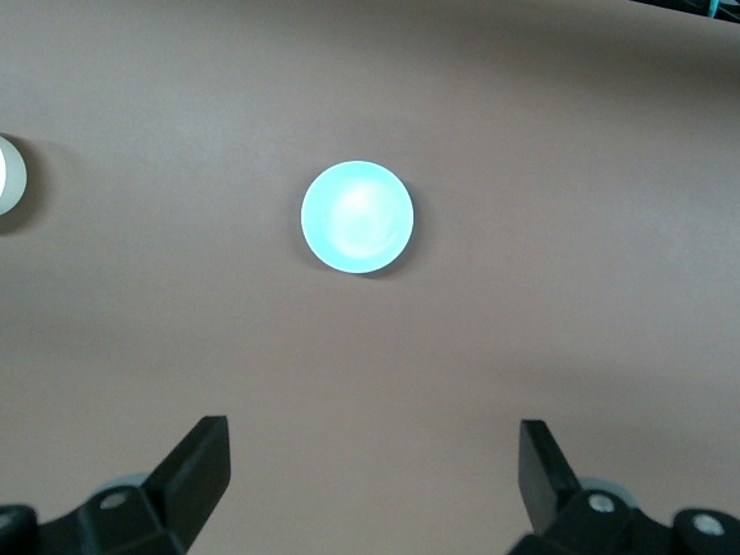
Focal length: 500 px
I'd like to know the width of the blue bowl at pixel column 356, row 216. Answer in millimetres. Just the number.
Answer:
124
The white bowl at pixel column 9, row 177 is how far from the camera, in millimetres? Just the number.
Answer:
540
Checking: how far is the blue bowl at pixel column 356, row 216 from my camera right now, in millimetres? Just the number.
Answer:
566
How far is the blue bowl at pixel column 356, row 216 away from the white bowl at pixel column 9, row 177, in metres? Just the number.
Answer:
0.385
